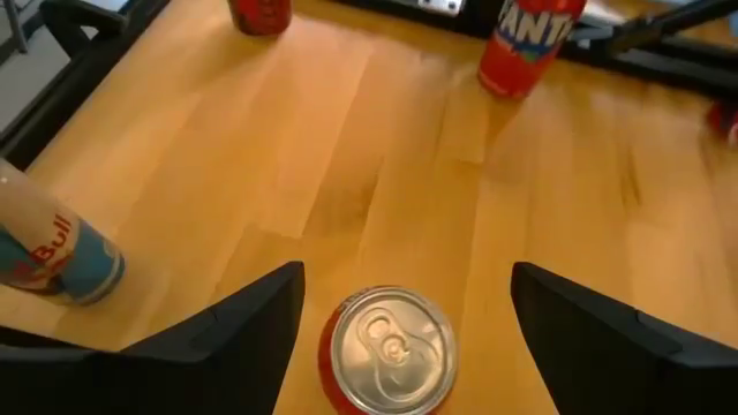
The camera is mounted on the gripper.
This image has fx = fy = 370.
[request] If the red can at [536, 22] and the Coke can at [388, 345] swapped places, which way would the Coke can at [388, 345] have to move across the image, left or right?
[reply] right
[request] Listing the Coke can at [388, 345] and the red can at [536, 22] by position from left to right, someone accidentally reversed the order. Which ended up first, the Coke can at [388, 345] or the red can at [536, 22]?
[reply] the red can
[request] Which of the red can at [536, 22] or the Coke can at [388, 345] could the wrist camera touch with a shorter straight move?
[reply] the Coke can
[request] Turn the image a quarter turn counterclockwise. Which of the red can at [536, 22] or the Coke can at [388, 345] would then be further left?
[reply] the red can
